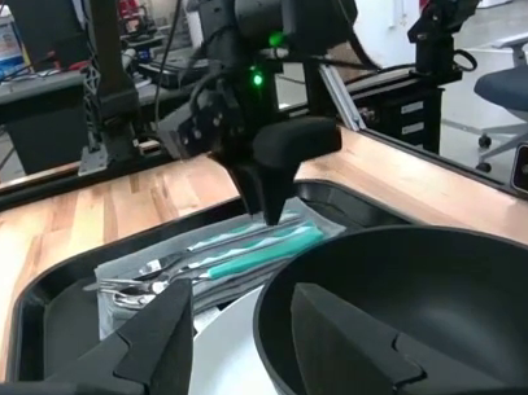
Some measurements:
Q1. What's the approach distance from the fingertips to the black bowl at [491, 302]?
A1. about 4.1in

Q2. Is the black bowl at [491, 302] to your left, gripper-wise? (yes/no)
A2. no

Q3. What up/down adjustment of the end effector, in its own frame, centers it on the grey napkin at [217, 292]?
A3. down: 4.7in

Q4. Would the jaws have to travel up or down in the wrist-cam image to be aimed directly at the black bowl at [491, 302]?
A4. down

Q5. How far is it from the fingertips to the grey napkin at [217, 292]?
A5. about 9.7in

